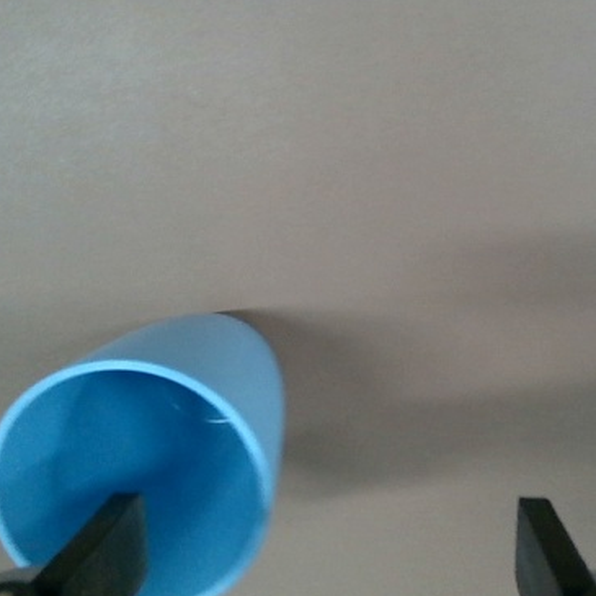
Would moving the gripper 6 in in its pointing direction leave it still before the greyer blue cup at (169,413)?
No.
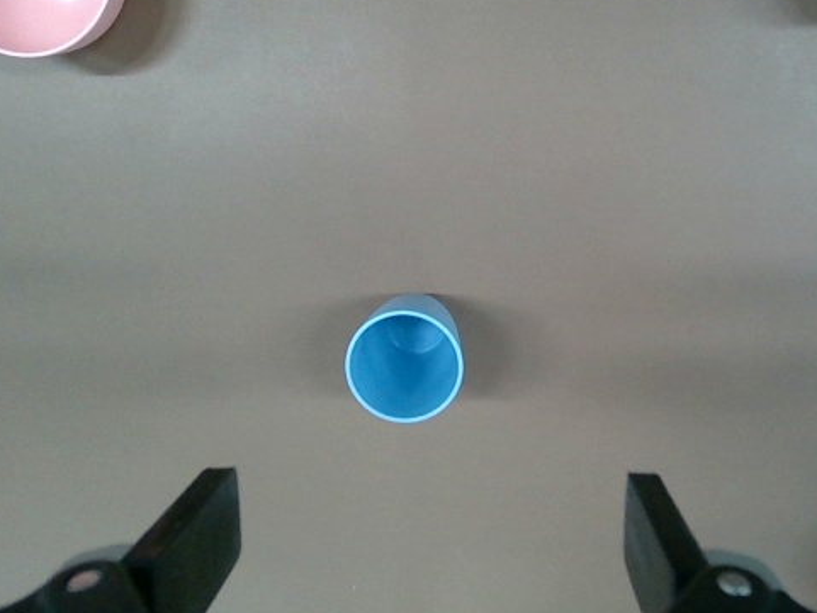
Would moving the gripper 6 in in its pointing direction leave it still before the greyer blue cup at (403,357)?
Yes.
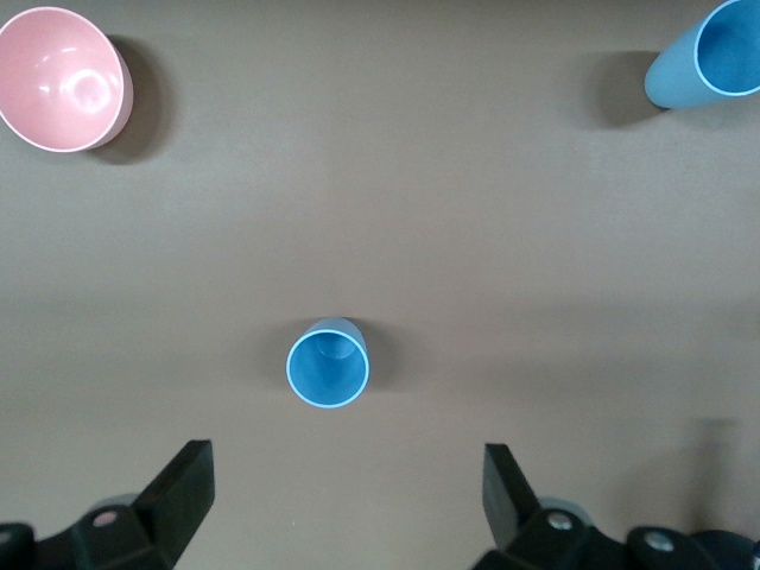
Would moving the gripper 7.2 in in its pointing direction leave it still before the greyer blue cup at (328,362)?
Yes.
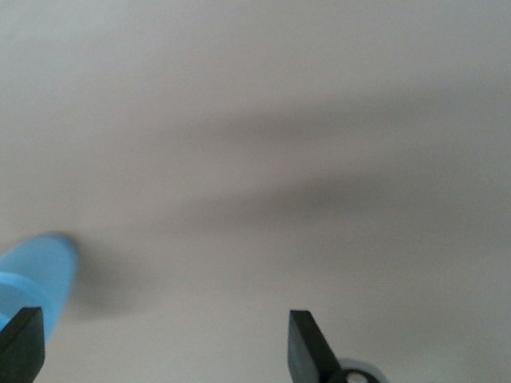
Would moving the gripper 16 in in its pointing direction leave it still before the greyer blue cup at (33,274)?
No.
